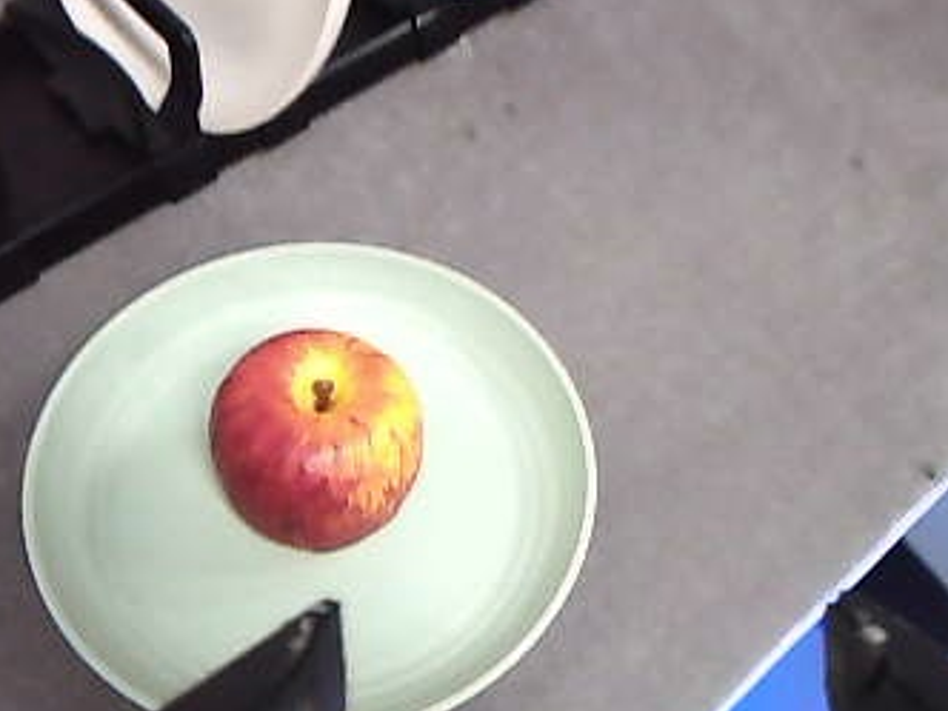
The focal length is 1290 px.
* **gap fingertips the apple at (315, 412):** 0.315 m.
* **gap fingertips the plate at (155, 583):** 0.362 m.
